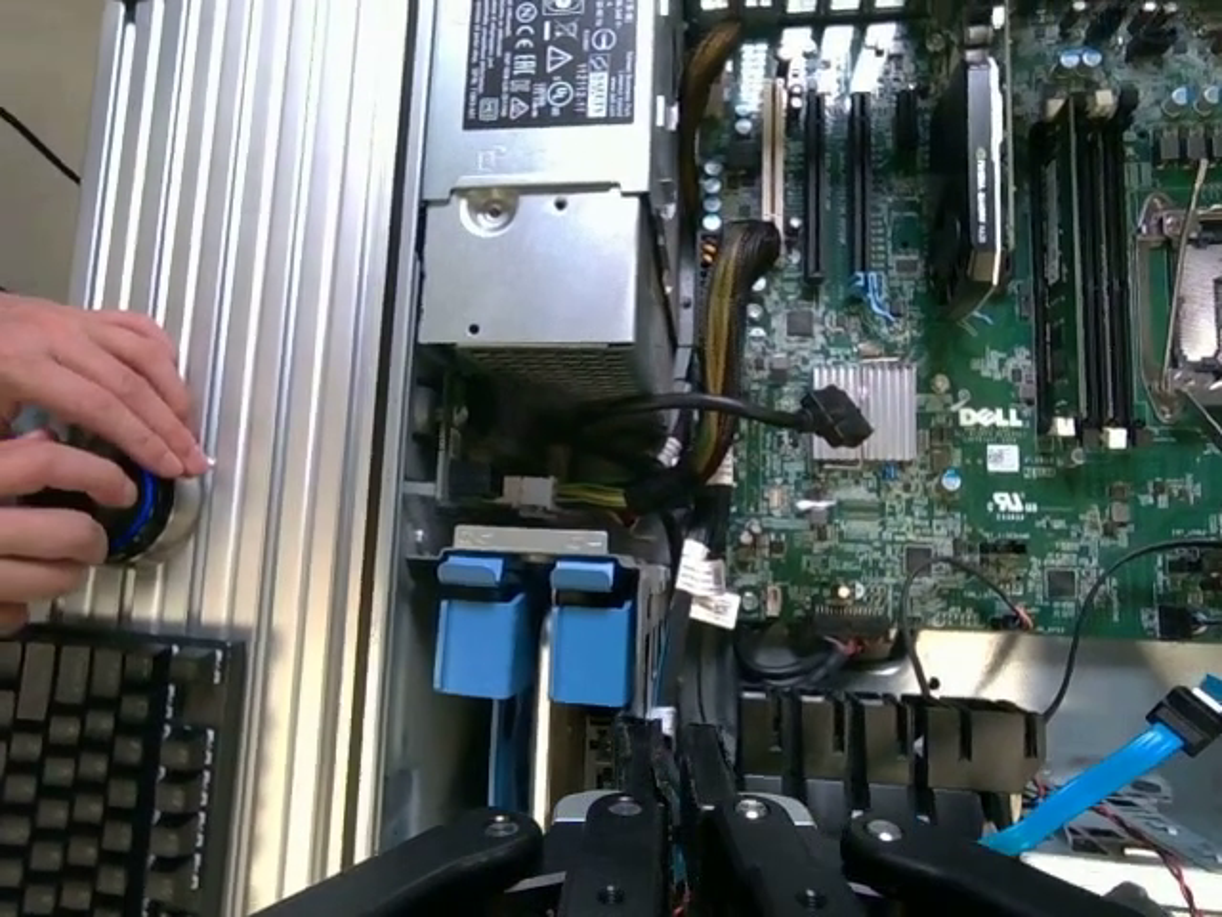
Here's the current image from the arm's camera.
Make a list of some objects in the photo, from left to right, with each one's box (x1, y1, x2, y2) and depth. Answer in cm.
1. black keyboard: [0, 625, 244, 917]; 35.1 cm
2. silver power supply: [420, 0, 678, 401]; 21.3 cm
3. blue plastic drive bracket: [433, 554, 535, 699]; 21.1 cm
4. blue plastic drive bracket: [550, 560, 636, 709]; 20.8 cm
5. green computer motherboard: [703, 13, 1222, 640]; 32.4 cm
6. silver heat sink: [811, 361, 918, 462]; 33.2 cm
7. blue flat cable: [850, 271, 895, 323]; 33.3 cm
8. blue flat cable: [981, 724, 1184, 856]; 20.4 cm

